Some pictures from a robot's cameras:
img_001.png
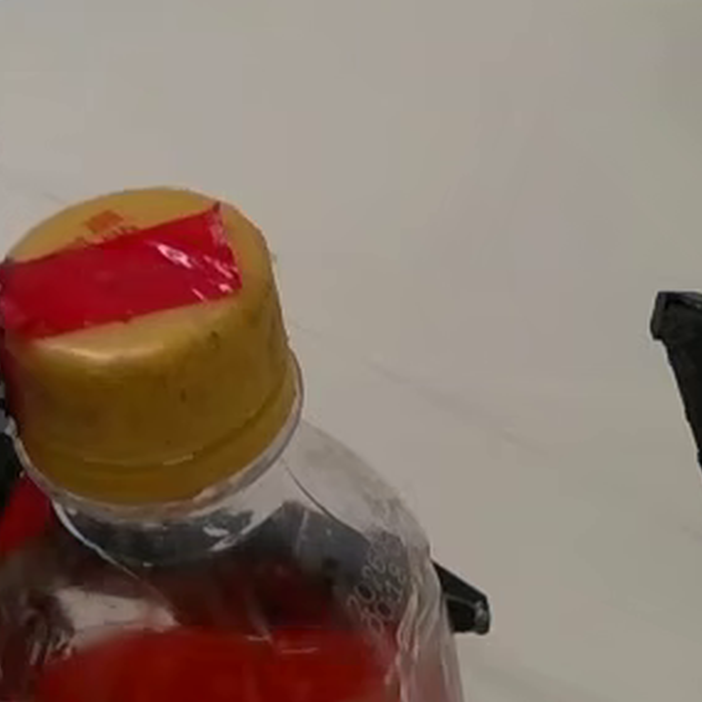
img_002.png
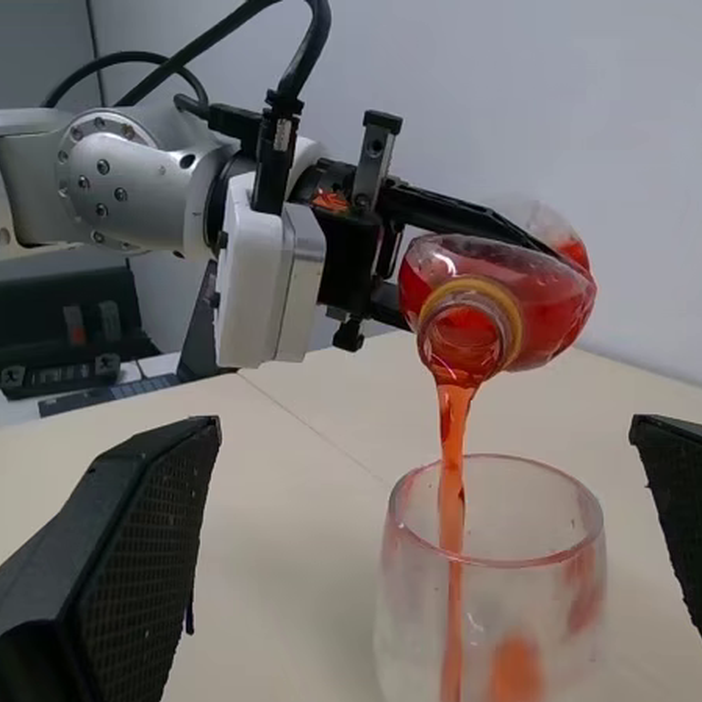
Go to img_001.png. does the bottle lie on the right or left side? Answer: left
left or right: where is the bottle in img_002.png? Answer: right
